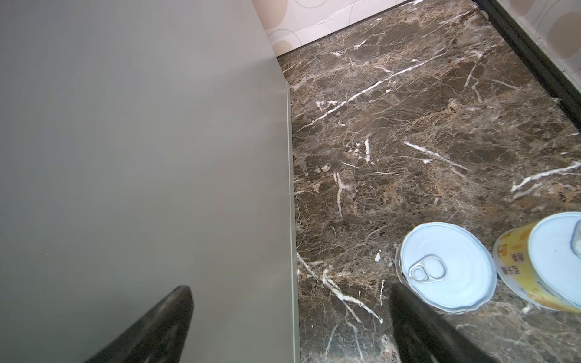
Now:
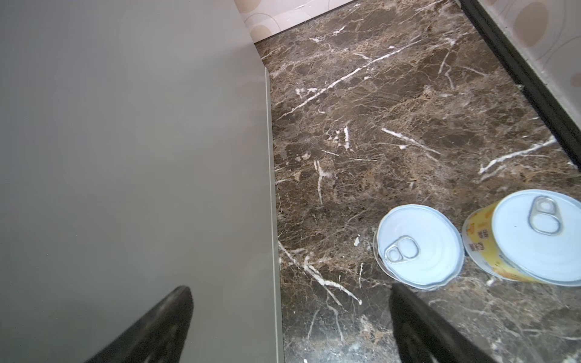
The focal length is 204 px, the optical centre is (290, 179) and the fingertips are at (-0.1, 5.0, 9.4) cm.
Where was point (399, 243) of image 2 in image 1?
[424, 261]
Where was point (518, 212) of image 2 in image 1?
[558, 236]
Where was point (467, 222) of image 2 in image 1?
[499, 242]
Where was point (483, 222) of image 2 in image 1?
[518, 244]
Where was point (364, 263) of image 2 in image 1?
[386, 280]
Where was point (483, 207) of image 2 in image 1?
[516, 228]
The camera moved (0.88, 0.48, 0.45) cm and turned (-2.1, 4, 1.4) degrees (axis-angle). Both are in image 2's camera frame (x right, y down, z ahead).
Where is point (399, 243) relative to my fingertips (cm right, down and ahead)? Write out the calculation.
Same point in image 1: (424, 261)
Lens distortion: small
Without the rotation = (424, 261) rotated by (2.1, -4, -1.4) degrees = (405, 246)
Disparity in x = 405 - 399 = 6 px, too small to triangulate
Depth by eye ≈ 20.6 cm
Right of the camera ≈ 11.1 cm
Down from the camera ≈ 6.0 cm
Offset = (right, down, depth) - fingertips = (11.1, 6.0, 20.6) - (-0.1, 5.0, 9.4) = (11.2, 1.0, 11.2) cm
Would closing now pinch that exact spot? no
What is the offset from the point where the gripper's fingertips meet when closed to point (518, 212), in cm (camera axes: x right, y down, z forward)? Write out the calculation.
Same point in image 1: (558, 236)
Lens distortion: small
Without the rotation = (558, 236) rotated by (2.1, -4, -1.4) degrees = (521, 218)
Disparity in y = 218 - 212 = 6 px, too small to triangulate
Depth by eye ≈ 18.7 cm
Right of the camera ≈ 21.0 cm
Down from the camera ≈ 2.8 cm
Offset = (right, down, depth) - fingertips = (21.0, 2.8, 18.7) - (-0.1, 5.0, 9.4) = (21.1, -2.2, 9.3) cm
Would closing now pinch that exact spot? no
